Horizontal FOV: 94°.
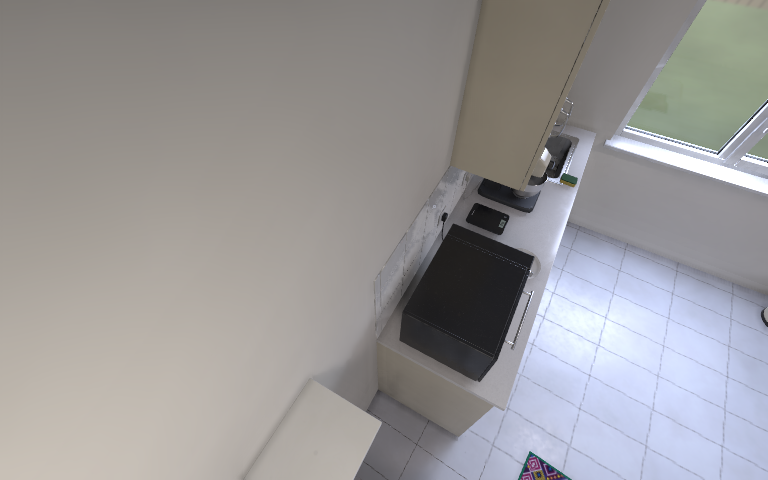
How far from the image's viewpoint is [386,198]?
39.95 inches

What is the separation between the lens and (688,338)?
2.623 m

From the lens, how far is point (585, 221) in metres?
3.183

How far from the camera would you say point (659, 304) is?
9.135 feet

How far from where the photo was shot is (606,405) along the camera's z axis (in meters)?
2.353

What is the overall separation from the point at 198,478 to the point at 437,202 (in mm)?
1293

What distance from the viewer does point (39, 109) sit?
0.261 meters

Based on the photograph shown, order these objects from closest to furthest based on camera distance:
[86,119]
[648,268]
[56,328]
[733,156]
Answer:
[86,119] → [56,328] → [733,156] → [648,268]

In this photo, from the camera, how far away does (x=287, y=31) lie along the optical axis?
0.441m

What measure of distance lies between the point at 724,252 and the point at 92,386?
3.767 m

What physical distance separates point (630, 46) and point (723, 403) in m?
2.366

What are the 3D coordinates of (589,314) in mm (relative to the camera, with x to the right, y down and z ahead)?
(1564, 567, 2733)

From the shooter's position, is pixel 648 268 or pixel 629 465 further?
pixel 648 268

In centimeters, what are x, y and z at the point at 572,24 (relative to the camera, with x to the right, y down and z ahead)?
(52.0, -59.5, 99.1)

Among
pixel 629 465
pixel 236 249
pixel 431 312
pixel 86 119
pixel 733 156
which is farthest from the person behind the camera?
pixel 733 156

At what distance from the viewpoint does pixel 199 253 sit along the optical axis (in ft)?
1.507

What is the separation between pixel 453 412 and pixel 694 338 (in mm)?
2038

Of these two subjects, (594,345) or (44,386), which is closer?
(44,386)

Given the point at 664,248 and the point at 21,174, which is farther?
the point at 664,248

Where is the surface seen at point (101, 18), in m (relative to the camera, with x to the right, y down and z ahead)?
(-0.214, -0.168, 0.272)

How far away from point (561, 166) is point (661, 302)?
1412 mm

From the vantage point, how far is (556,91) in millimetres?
1136

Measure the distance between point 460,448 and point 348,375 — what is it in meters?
1.197
